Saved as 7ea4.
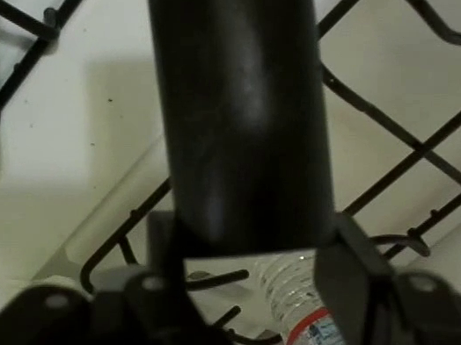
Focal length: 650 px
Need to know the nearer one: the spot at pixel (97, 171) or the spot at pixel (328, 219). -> the spot at pixel (328, 219)
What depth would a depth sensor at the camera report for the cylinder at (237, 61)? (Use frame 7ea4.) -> 0.146 meters
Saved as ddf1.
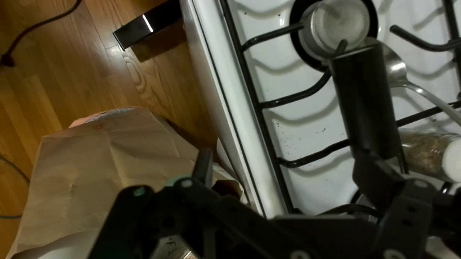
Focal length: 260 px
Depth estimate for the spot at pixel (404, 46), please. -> 0.296 meters
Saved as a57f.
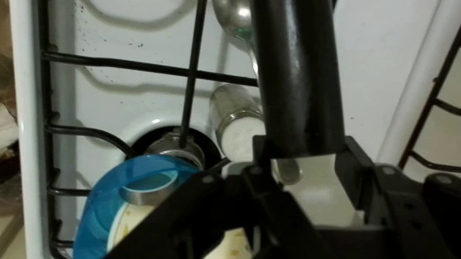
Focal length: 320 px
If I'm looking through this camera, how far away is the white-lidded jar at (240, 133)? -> 0.235 meters
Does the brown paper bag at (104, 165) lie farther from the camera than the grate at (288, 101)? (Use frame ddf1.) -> yes
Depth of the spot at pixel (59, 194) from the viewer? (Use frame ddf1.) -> 0.330 meters
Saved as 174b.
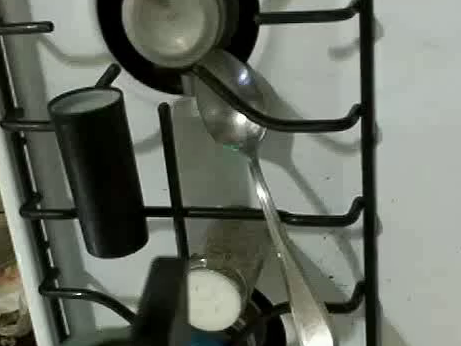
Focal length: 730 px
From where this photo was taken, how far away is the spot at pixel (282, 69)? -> 0.443 meters
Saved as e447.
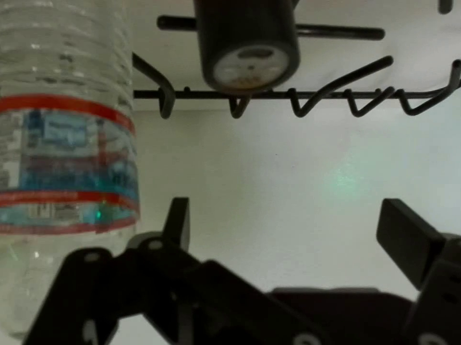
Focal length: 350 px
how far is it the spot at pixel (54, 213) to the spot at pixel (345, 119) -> 0.332 meters
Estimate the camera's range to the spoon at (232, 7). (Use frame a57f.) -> 0.260 meters
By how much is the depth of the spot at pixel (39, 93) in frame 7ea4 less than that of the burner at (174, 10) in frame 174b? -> 0.067 meters
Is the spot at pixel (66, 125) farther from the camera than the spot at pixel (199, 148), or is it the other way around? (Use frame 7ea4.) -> the spot at pixel (66, 125)
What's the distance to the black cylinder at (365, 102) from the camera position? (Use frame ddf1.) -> 0.207 meters
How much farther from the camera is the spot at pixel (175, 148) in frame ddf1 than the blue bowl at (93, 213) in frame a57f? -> 0.235 meters
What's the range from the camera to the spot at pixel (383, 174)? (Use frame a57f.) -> 0.121 meters
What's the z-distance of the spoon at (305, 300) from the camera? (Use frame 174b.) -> 0.416 meters
